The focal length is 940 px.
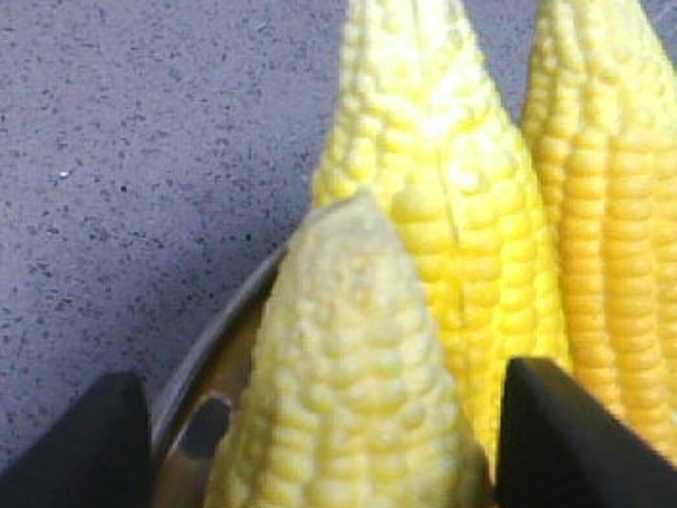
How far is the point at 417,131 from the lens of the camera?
14.8 centimetres

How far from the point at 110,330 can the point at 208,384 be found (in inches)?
6.00

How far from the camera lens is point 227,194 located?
34.7 cm

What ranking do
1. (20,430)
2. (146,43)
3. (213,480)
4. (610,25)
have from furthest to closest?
1. (146,43)
2. (20,430)
3. (610,25)
4. (213,480)

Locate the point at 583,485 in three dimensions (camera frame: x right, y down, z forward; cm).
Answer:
(2.3, 2.2, 9.2)

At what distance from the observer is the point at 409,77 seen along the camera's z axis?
14.7 cm

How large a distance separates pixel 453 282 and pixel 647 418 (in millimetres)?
64

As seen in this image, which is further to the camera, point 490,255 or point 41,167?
point 41,167

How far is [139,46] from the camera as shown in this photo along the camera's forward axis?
14.42 inches

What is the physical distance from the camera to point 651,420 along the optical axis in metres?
0.19

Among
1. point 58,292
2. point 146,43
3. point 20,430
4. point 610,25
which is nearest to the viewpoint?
point 610,25

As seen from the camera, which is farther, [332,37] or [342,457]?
[332,37]

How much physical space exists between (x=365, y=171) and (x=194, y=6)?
25.9 centimetres

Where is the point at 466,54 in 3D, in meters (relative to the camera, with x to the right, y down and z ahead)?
(0.020, -0.032, 0.150)

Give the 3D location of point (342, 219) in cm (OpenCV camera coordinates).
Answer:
(0.0, -0.4, 11.9)

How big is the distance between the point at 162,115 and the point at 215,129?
2.1 cm

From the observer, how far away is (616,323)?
18.6 centimetres

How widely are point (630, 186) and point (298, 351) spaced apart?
3.39 inches

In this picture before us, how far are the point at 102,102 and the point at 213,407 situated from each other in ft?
0.69

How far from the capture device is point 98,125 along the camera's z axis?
13.53 inches

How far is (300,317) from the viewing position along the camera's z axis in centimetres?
12.1

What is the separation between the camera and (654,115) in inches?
7.03

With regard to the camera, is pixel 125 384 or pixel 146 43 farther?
pixel 146 43
